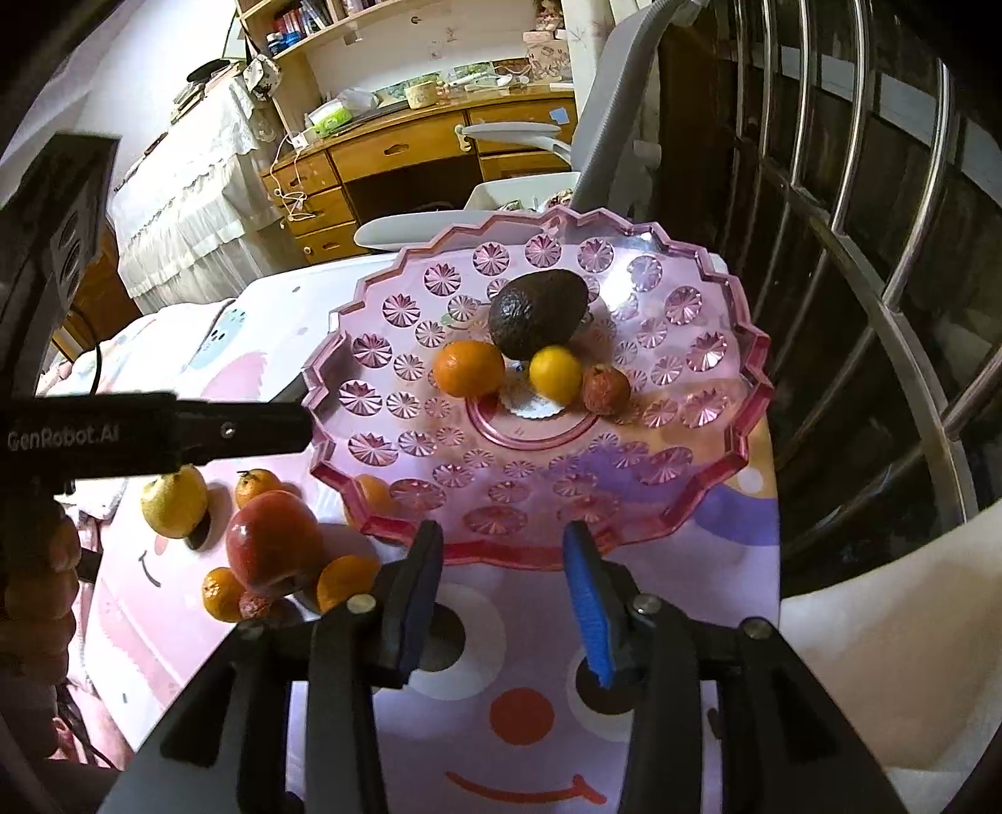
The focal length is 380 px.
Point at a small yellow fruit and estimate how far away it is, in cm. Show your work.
Position in the image: (555, 375)
Opposite edges: (528, 370), (582, 381)
Apparent size = √((582 − 528)² + (381 − 370)²) = 55 px
Physical size ≈ 3.4 cm
Distance from the camera = focal length × physical size / apparent size = 380 × 3.4 / 55 = 23.5 cm
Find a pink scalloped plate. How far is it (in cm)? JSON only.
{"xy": [401, 439], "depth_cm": 22.4}
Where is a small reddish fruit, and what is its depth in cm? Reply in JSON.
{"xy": [607, 387], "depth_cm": 21.9}
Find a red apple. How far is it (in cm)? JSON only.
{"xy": [273, 540], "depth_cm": 17.3}
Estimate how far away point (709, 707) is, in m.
0.137
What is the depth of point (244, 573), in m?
0.168
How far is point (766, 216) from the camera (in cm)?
38.8
